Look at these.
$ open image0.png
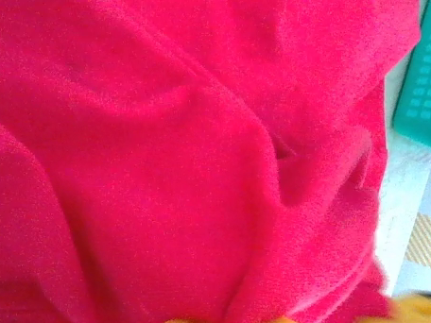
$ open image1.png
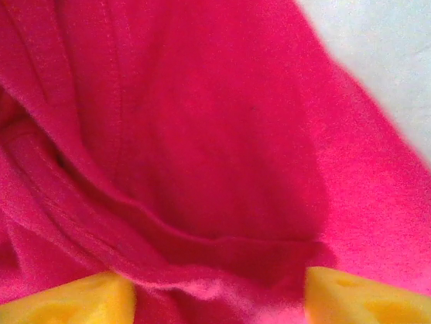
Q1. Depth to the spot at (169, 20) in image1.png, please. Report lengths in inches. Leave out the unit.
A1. 4.1

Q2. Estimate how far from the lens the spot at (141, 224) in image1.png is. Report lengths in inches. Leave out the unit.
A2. 4.4

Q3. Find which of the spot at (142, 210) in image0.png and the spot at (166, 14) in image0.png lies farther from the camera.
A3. spot at (166, 14) in image0.png

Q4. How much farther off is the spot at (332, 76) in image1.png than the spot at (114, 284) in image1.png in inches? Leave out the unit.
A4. 1.9

